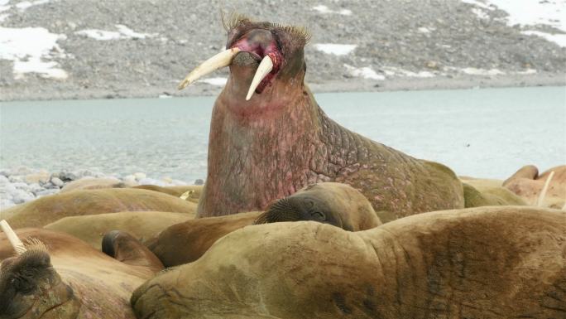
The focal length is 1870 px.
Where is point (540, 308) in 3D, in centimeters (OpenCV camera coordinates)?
(72, 42, 522)

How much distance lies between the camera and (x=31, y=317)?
4910 mm

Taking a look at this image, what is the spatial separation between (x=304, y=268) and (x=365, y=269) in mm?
182

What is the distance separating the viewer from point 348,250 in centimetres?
554

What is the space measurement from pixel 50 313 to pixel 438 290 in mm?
1160

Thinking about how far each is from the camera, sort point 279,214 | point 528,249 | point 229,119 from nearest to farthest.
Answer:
point 528,249
point 279,214
point 229,119

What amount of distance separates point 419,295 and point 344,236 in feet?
1.06

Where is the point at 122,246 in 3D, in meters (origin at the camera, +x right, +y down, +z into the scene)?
(-0.70, 0.38, 8.15)

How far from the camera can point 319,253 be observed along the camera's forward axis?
5.47 meters

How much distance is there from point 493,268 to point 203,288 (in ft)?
2.83

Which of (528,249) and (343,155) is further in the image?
(343,155)

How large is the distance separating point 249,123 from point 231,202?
1.48ft

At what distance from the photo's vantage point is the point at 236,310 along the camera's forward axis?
5398 mm

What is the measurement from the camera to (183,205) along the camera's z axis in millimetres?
12719

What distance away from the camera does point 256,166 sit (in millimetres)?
10266

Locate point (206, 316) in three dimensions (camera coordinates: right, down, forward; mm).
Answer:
(-223, 456, 5449)

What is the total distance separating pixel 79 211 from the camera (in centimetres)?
1166

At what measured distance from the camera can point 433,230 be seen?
5.73 metres

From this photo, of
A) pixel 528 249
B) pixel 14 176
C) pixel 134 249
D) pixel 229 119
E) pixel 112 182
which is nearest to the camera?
pixel 528 249

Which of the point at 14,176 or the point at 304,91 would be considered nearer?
the point at 304,91

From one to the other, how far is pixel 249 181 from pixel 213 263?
4.61 metres

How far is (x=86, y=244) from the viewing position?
26.0 feet

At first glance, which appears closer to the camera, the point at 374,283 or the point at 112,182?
the point at 374,283
